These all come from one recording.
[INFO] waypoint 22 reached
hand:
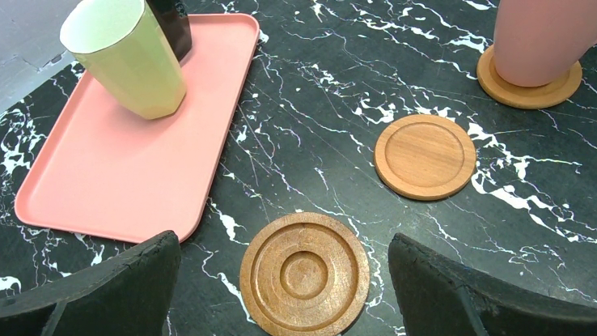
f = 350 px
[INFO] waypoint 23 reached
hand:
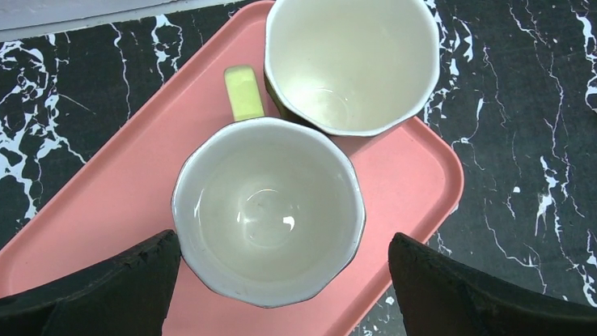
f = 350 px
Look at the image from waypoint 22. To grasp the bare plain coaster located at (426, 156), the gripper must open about 8.9 centimetres.
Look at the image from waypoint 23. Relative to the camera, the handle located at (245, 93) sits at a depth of 16.7 centimetres.
